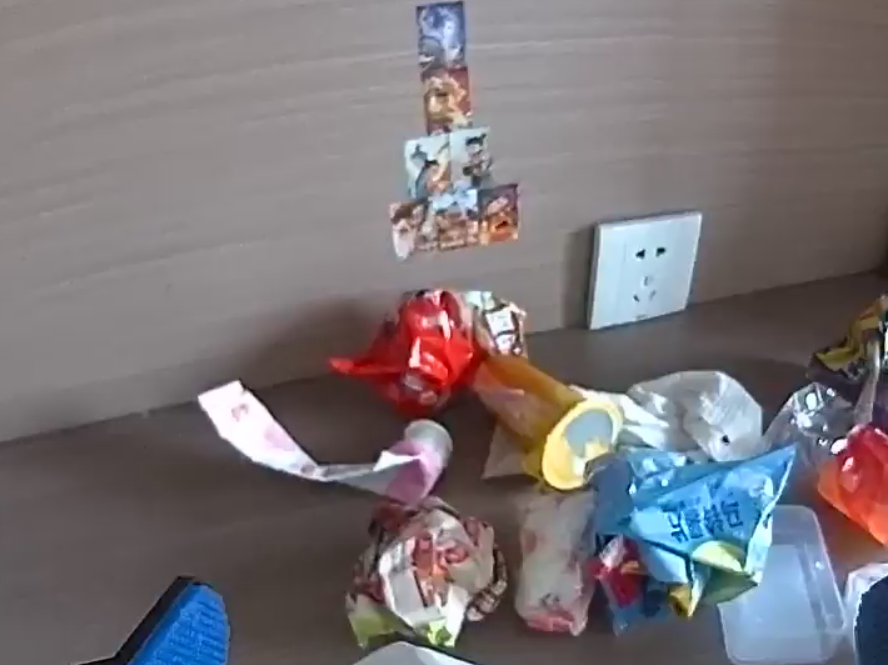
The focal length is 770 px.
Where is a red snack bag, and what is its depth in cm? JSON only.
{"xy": [418, 361], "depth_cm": 43.9}
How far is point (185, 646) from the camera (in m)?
0.092
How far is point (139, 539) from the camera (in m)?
0.383
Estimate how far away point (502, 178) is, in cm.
46.8
